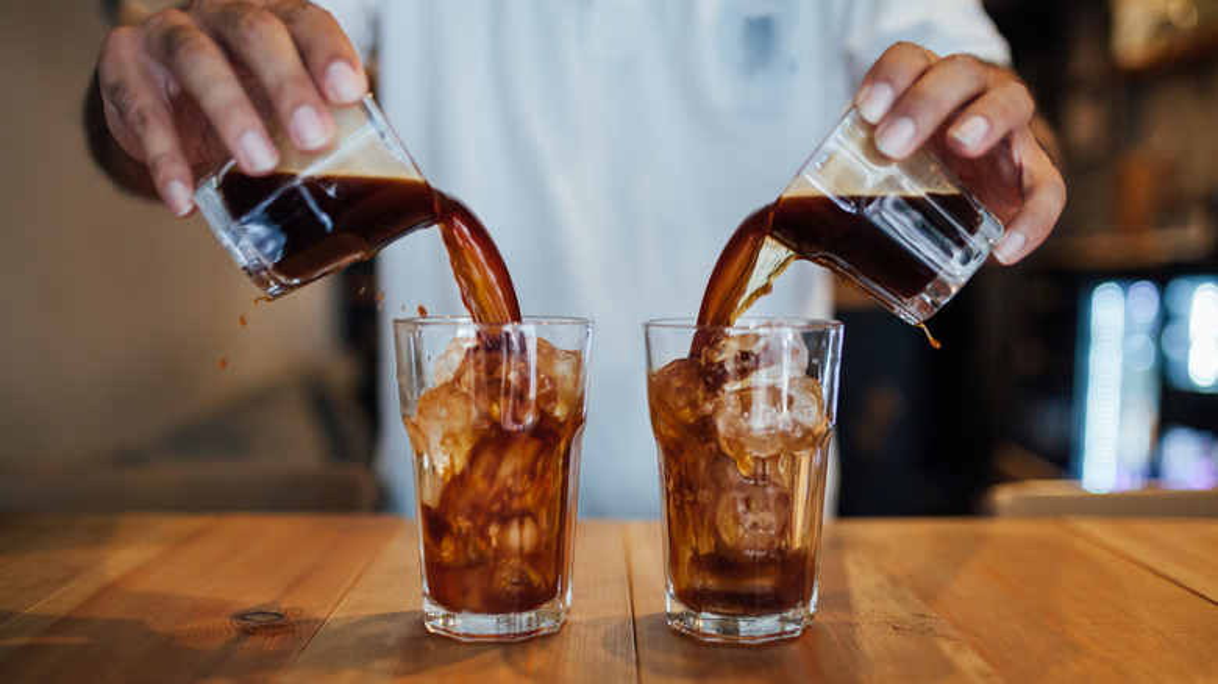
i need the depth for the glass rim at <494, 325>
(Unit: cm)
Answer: 61.2 cm
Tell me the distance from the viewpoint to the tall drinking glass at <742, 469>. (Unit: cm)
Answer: 62.1 cm
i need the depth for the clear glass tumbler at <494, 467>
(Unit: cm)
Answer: 62.2 cm
